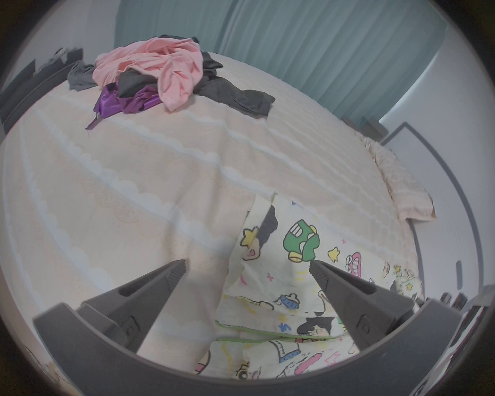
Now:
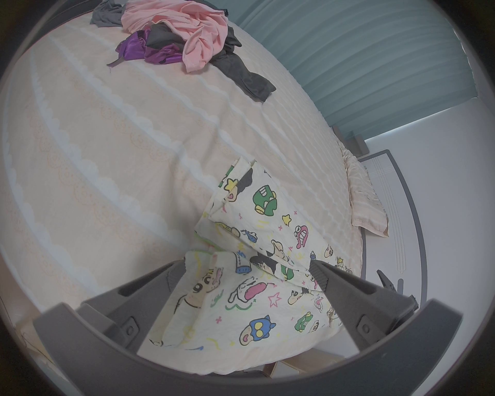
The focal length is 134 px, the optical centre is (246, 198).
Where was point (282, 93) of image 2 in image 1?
[283, 102]
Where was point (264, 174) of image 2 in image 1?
[293, 207]
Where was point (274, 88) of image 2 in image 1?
[272, 98]
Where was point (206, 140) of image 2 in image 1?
[207, 187]
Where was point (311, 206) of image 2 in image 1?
[357, 222]
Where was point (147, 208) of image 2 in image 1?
hidden
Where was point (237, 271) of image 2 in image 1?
[281, 361]
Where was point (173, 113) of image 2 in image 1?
[160, 164]
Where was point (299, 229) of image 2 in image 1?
[351, 259]
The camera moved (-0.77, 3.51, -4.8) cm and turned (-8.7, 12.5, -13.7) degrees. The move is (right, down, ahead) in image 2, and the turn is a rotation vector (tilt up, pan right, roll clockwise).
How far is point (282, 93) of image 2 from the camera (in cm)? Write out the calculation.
Same point in image 1: (283, 102)
Lens distortion: too large to triangulate
Estimated depth ≈ 42.8 cm
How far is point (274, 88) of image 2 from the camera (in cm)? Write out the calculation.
Same point in image 1: (272, 98)
Lens distortion: too large to triangulate
Estimated depth ≈ 31.4 cm
